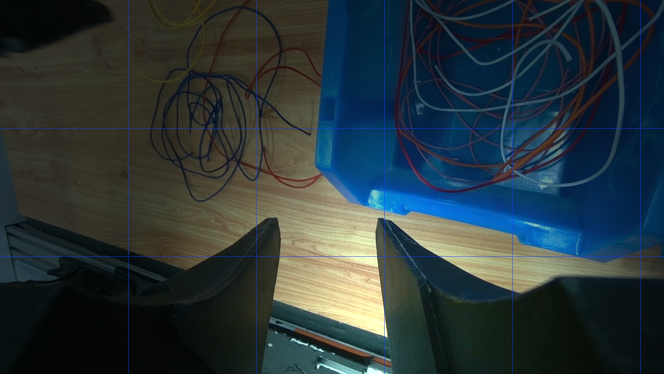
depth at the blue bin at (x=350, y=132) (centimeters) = 19.1
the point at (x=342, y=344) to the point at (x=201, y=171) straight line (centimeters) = 24.8
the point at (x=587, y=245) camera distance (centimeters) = 17.3
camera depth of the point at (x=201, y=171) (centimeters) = 38.5
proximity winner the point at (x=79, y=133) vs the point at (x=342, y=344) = point at (x=342, y=344)
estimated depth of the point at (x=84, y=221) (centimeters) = 53.1
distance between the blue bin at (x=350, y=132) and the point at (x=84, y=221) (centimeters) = 53.5
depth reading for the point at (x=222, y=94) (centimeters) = 34.7
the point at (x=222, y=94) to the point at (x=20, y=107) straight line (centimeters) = 45.2
